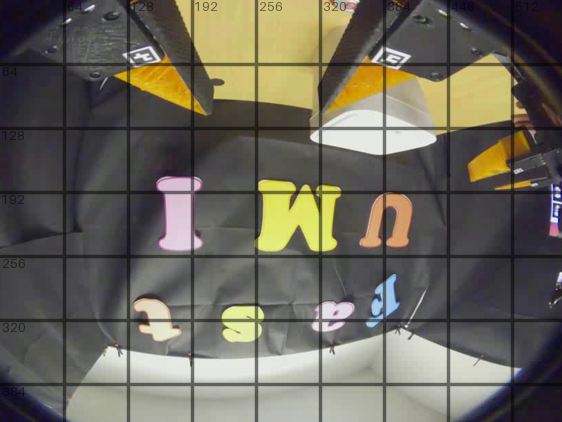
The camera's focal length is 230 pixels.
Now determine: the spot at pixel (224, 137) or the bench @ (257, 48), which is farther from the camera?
The spot at pixel (224, 137) is more distant.
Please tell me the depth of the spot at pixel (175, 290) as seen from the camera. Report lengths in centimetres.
Roughly 75.4 cm.
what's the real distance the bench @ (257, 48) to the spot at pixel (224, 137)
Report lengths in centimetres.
That's roughly 40.1 cm.
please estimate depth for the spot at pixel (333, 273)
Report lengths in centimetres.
The spot at pixel (333, 273) sits about 95.4 cm away.
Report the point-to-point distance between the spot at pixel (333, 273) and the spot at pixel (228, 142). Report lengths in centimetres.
Roughly 78.2 cm in a straight line.
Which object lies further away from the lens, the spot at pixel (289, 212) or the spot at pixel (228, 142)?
The farther one is the spot at pixel (289, 212).
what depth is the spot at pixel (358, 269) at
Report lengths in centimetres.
Somewhere near 100.0 cm.
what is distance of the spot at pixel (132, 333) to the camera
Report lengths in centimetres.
The spot at pixel (132, 333) sits about 68.2 cm away.
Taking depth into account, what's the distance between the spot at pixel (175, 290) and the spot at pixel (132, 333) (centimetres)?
About 39.8 cm apart.
